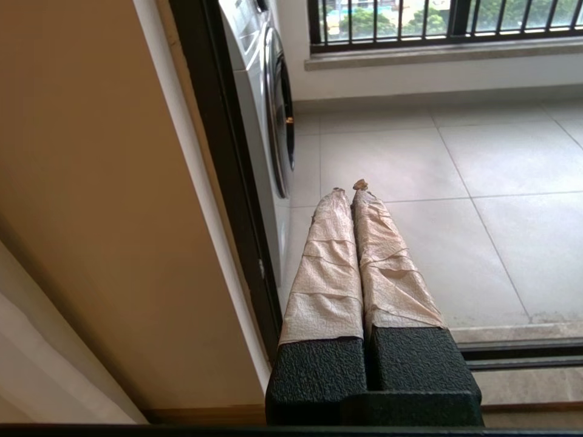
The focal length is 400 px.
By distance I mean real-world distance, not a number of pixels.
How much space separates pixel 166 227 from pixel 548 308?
3.834ft

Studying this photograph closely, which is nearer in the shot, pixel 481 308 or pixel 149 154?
pixel 149 154

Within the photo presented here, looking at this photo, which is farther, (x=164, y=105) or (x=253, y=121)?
(x=253, y=121)

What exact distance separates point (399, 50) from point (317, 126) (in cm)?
68.5

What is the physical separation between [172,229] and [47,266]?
0.258m

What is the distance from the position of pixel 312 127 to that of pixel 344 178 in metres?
0.571

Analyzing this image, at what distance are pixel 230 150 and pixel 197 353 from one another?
452 mm

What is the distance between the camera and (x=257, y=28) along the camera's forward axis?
3.227 feet

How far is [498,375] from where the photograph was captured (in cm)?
97.3

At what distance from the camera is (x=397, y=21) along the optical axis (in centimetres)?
230.5

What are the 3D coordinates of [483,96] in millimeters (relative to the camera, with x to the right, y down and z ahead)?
(1159, -736, 2319)

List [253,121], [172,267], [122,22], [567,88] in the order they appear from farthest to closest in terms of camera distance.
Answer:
[567,88]
[253,121]
[172,267]
[122,22]

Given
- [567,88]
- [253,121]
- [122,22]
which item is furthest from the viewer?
[567,88]

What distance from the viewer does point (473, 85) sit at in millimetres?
2292

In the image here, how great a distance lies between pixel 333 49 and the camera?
240.4 centimetres

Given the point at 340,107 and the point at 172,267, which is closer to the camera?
the point at 172,267

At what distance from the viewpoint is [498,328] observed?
114.2 centimetres

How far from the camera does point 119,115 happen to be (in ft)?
1.544

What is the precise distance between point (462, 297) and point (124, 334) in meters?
0.977

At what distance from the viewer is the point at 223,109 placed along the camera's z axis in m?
0.550

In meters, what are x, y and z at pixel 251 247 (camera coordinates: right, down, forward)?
(-0.072, 0.054, 0.729)

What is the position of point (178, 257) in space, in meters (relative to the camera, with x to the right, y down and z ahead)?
(-0.175, 0.061, 0.627)

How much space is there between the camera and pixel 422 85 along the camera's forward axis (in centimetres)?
232.0
